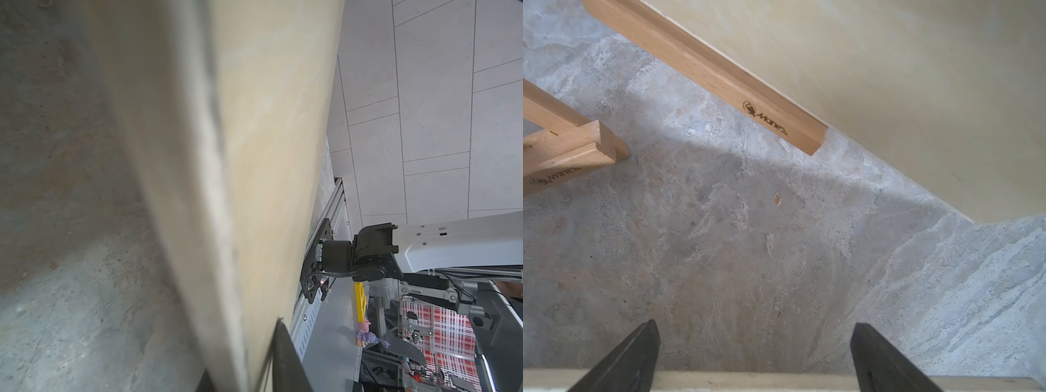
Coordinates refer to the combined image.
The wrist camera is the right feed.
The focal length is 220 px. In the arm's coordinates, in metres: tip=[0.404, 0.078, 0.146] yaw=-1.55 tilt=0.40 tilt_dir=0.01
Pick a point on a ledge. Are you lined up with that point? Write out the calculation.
Ledge: pixel (721, 78)
Spot straight below the gripper: (754, 249)
Offset right in the image ≈ -0.025 m
Offset up in the image ≈ 0.131 m
Image right, in the arm's axes = (cos(yaw), sin(yaw)) = (cos(-1.55), sin(-1.55)) = (0.021, -1.000)
Image up, in the arm's axes = (-sin(yaw), cos(yaw)) = (1.000, 0.021)
Move = offset right × image right + offset up × image up = -0.025 × (0.021, -1.000) + 0.131 × (1.000, 0.021) = (0.130, 0.028) m
Goal = tip + move = (0.404, 0.078) + (0.130, 0.028) = (0.534, 0.106) m
Length of the move = √(0.130² + 0.028²) = 0.133 m
Lined up (within 0.02 m)? 0.133 ≥ 0.02, so no
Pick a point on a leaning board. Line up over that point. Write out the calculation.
Leaning board: pixel (924, 84)
Spot straight below the gripper: (754, 249)
Offset right in the image ≈ 0.082 m
Offset up in the image ≈ 0.105 m
Image right, in the arm's axes = (cos(yaw), sin(yaw)) = (cos(-1.55), sin(-1.55)) = (0.021, -1.000)
Image up, in the arm's axes = (-sin(yaw), cos(yaw)) = (1.000, 0.021)
Move = offset right × image right + offset up × image up = 0.082 × (0.021, -1.000) + 0.105 × (1.000, 0.021) = (0.107, -0.080) m
Goal = tip + move = (0.404, 0.078) + (0.107, -0.080) = (0.511, -0.002) m
Length of the move = √(0.107² + (-0.080)²) = 0.134 m
Lined up before the move (within 0.02 m)? 0.134 ≥ 0.02, so no
